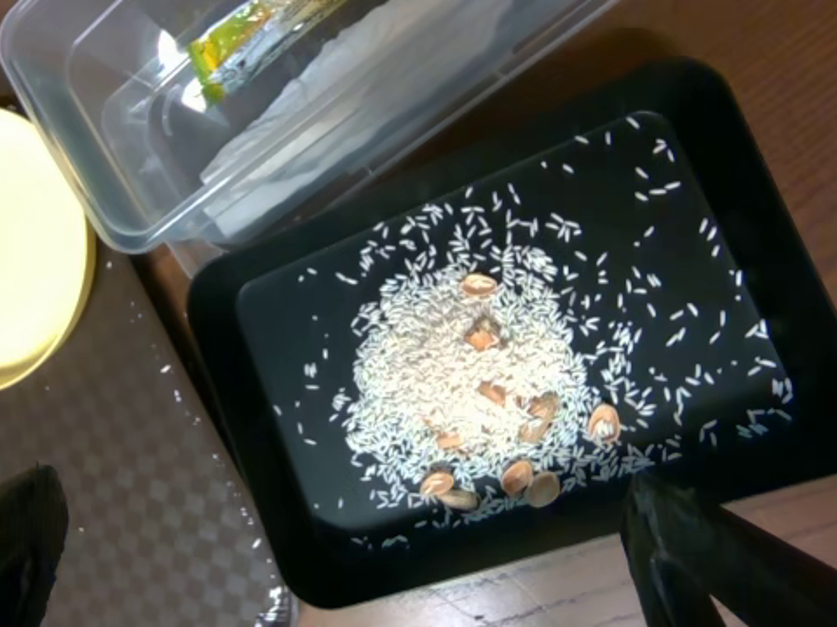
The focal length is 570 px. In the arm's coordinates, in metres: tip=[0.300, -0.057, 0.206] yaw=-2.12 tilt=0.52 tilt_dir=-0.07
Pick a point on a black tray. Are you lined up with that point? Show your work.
Black tray: at (677, 96)
Where the gripper would land: (441, 388)
Gap right in the image ≈ 0.111 m
Gap up in the image ≈ 0.141 m
Image right, in the arm's axes = (cos(yaw), sin(yaw)) = (cos(-2.12), sin(-2.12)) = (-0.522, -0.853)
Image up, in the arm's axes = (-sin(yaw), cos(yaw)) = (0.853, -0.522)
Move = gap right × image right + gap up × image up = 0.111 × (-0.522, -0.853) + 0.141 × (0.853, -0.522) = (0.062, -0.168) m
New position = tip + move = (0.300, -0.057) + (0.062, -0.168) = (0.362, -0.225) m
Length of the move = √(0.062² + (-0.168)²) = 0.179 m
Lined up (within 0.02 m)? 0.179 ≥ 0.02, so no
